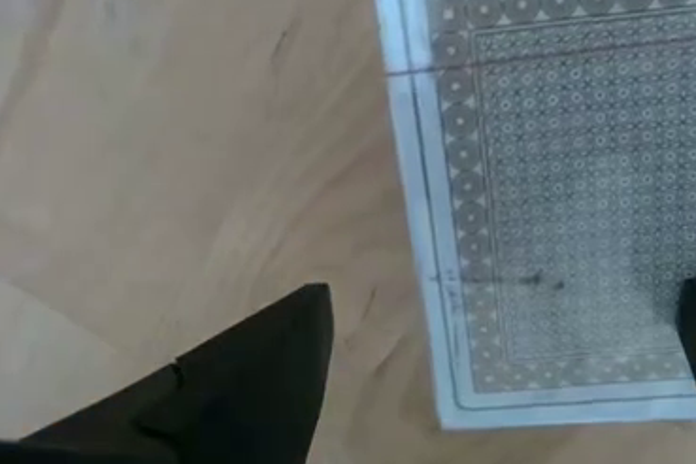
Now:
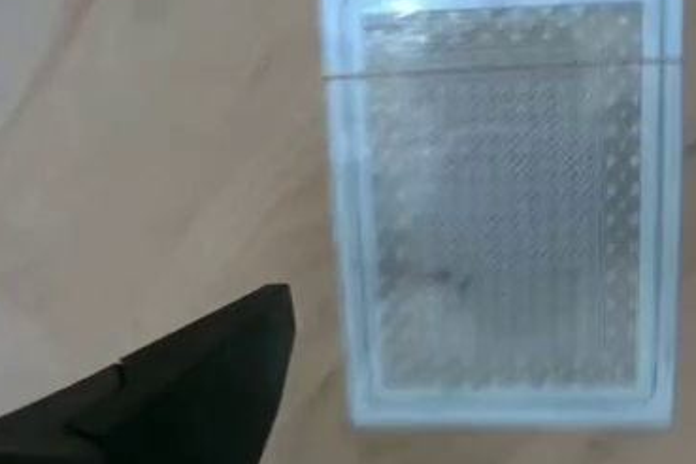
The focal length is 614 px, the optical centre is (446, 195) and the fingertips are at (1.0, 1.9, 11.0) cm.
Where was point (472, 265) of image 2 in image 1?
[565, 268]
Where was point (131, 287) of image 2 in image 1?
[165, 288]
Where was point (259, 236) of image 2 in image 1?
[296, 232]
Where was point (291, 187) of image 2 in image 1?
[326, 182]
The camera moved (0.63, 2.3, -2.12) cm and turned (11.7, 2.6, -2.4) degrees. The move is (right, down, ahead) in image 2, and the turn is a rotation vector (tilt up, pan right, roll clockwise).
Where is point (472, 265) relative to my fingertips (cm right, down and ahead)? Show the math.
Match in image 1: (565, 268)
Lens distortion: small
With the camera's turn undone = (565, 268) rotated by (-11.7, -2.6, 2.4) degrees = (535, 404)
Disparity in y = 404 − 265 = 139 px
Pixels from centre = 404 − 195 = 209 px
Depth = (focal length × move down − pixels from centre × move ahead) ÷ disparity = (614 × 2.3 − 209 × (-2.12)) ÷ 139 = (1412.2 − (-443.08)) ÷ 139 = 1855.28 ÷ 139 = 13.3 cm
Right of the camera = (x − centre x) × depth ÷ focal length = (472 − 446) × 13.3 ÷ 614 = 0.6 cm
Down from the camera = (y − centre y) × depth ÷ focal length = (265 − 195) × 13.3 ÷ 614 = 1.5 cm
From the fingertips = (right, down, depth) − fingertips = (0.6, 1.5, 13.3) − (1.0, 1.9, 11.0) = (-0.4, -0.4, 2.3) cm
Between the fingers? no
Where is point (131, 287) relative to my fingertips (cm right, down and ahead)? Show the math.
Match in image 1: (165, 288)
Lens distortion: small
With the camera's turn undone = (165, 288) rotated by (-11.7, -2.6, 2.4) degrees = (108, 412)
Disparity in y = 412 − 287 = 125 px
Pixels from centre = 412 − 195 = 217 px
Depth = (focal length × move down − pixels from centre × move ahead) ÷ disparity = (614 × 2.3 − 217 × (-2.12)) ÷ 125 = (1412.2 − (-460.04)) ÷ 125 = 1872.24 ÷ 125 = 15.0 cm
Right of the camera = (x − centre x) × depth ÷ focal length = (131 − 446) × 15.0 ÷ 614 = -7.7 cm
Down from the camera = (y − centre y) × depth ÷ focal length = (287 − 195) × 15.0 ÷ 614 = 2.2 cm
From the fingertips = (right, down, depth) − fingertips = (-7.7, 2.2, 15.0) − (1.0, 1.9, 11.0) = (-8.7, 0.3, 4.0) cm
Between the fingers? no
